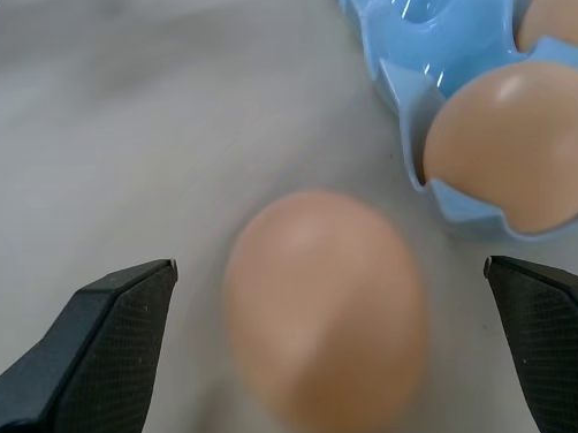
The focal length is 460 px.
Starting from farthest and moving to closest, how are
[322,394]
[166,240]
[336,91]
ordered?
[336,91] → [166,240] → [322,394]

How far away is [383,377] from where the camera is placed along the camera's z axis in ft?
0.301

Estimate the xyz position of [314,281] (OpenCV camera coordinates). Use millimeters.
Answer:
(6, 14, 97)

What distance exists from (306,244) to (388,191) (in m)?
0.053

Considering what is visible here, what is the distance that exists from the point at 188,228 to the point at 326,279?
61 millimetres

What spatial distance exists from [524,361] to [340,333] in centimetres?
3.5

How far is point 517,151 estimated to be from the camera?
10.7cm

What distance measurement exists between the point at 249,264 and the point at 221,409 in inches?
1.30

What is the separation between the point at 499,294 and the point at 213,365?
6.6 cm

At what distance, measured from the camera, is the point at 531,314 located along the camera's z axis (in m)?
0.081

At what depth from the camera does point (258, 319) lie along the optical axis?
9.8 cm

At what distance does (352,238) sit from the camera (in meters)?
0.104

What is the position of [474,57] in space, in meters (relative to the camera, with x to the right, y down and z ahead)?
(0.066, -0.056, 0.160)

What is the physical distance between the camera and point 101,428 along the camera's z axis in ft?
0.215

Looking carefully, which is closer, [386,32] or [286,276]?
[286,276]

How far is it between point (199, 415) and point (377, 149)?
105mm

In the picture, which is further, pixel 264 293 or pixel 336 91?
pixel 336 91

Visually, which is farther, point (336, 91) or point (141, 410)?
point (336, 91)

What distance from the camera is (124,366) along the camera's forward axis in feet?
0.243

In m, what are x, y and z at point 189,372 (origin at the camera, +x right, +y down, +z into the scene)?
(-0.023, 0.036, 0.104)

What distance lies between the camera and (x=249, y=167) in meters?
0.161

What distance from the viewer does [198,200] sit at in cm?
15.3

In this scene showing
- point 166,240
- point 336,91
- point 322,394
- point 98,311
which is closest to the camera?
point 98,311
